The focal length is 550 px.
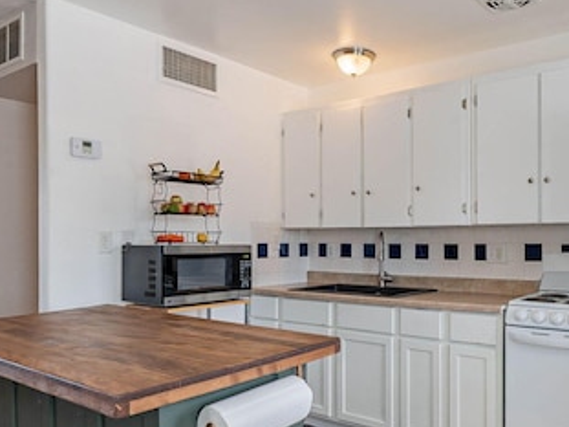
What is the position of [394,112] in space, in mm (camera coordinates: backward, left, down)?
(-3469, -721, -645)

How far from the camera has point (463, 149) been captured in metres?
3.12

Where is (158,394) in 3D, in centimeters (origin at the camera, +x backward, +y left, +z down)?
(-121, 26, 39)

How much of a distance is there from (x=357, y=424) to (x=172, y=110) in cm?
221

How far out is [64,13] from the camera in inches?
122

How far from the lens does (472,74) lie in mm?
3430

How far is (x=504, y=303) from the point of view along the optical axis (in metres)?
2.72

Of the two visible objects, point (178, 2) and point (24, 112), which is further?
point (24, 112)

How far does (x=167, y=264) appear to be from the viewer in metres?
3.02

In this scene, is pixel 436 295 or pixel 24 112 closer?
pixel 436 295

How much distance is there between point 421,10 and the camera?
2.85 meters

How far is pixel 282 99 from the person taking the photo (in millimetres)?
4260

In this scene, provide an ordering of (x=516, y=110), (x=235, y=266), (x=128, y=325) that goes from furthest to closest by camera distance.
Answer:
(x=235, y=266) > (x=516, y=110) > (x=128, y=325)

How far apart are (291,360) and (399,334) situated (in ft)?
5.40

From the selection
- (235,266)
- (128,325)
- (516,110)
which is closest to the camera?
(128,325)

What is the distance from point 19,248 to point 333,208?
2.07 meters

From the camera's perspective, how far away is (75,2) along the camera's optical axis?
10.1ft

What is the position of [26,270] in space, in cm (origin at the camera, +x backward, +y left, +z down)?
(-394, 165, 38)

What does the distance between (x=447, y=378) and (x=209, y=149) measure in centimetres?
208

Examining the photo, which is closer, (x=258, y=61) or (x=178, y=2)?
(x=178, y=2)

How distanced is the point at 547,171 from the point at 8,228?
3.36 metres

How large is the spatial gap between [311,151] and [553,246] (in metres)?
1.80

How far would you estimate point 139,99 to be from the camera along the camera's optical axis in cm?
340
